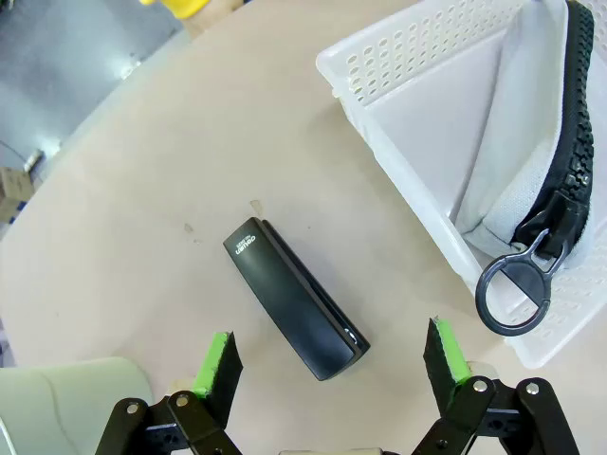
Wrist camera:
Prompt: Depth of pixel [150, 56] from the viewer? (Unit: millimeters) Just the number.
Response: 1342

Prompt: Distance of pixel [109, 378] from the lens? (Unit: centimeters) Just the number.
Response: 21.8

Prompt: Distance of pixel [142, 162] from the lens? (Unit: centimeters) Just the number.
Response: 28.3

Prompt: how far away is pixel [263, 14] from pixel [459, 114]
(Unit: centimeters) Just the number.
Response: 20.8

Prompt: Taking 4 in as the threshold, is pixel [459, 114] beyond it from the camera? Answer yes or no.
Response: Yes.

